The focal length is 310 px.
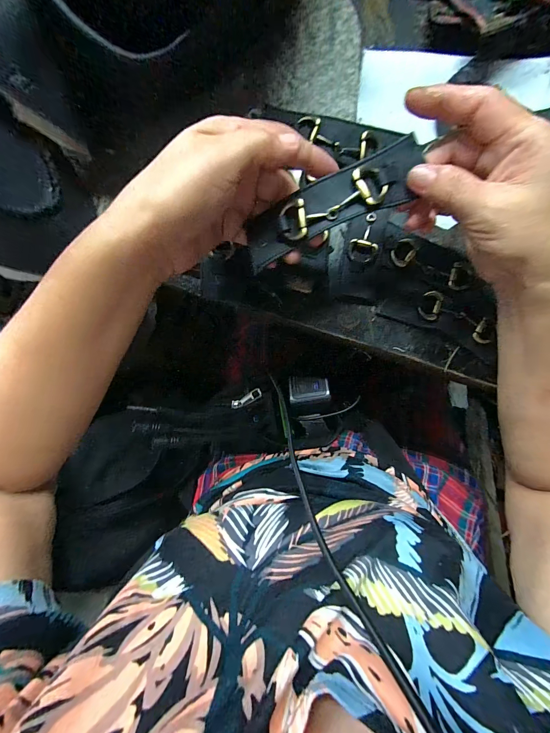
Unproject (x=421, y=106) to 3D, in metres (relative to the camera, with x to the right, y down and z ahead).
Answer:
(0.089, -0.157, 0.188)

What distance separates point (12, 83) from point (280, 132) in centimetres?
17.1

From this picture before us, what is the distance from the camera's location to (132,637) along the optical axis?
16.8cm

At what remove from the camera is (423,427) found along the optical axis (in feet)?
1.55

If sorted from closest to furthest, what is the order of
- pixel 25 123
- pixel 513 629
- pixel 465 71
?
pixel 513 629, pixel 25 123, pixel 465 71

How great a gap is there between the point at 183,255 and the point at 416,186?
0.16 meters

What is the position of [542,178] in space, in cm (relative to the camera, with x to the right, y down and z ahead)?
(14.9, -10.5, 17.4)

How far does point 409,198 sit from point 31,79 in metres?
0.26

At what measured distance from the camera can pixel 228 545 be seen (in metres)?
0.23

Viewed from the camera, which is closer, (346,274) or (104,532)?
(346,274)

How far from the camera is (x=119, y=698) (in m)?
0.14

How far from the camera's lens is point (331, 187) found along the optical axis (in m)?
0.20

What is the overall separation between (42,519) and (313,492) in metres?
0.21

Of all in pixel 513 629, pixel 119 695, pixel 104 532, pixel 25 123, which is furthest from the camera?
pixel 104 532

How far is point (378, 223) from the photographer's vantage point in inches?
10.88

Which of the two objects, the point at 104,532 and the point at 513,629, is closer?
the point at 513,629

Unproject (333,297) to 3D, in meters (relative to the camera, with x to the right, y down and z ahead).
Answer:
(0.055, -0.065, 0.291)

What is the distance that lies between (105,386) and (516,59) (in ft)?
1.40

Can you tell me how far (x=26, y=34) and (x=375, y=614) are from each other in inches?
16.16

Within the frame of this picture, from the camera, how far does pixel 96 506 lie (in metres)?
0.44

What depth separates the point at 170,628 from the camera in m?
0.18

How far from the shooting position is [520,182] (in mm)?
180
